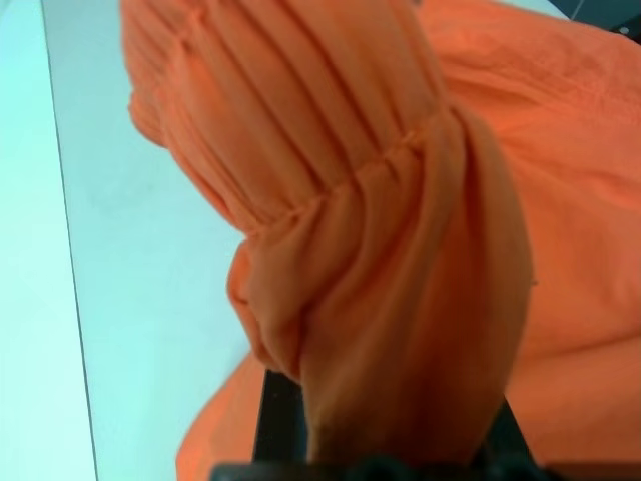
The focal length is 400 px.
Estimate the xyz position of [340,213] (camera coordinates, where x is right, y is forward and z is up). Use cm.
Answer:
(0.4, 7.8, 0.5)

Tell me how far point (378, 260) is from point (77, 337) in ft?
0.88

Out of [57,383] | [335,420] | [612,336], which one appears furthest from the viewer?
[57,383]

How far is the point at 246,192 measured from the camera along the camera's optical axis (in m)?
0.08

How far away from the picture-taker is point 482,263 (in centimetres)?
8.0

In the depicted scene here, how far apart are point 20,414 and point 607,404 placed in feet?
1.07

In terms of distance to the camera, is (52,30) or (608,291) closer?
(608,291)

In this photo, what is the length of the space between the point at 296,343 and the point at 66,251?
290 millimetres

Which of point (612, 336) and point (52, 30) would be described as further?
point (52, 30)

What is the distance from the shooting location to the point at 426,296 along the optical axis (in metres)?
0.08

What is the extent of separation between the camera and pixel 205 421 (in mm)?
189

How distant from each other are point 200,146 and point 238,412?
12.6 centimetres

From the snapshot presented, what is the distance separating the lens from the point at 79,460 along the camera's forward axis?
0.24 m

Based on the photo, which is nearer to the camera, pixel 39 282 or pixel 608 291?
pixel 608 291

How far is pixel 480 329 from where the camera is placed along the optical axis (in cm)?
7.7

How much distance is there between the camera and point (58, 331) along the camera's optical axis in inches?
10.85

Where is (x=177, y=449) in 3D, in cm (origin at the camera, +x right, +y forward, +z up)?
(-7.9, 22.3, -11.8)

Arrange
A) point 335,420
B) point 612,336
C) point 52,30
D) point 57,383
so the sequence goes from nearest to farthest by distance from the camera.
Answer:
point 335,420
point 612,336
point 57,383
point 52,30

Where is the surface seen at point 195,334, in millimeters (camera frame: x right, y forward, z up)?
(-75, 245, -57)

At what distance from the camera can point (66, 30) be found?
41.2 cm

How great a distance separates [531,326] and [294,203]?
0.11 meters

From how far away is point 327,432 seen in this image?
72 mm
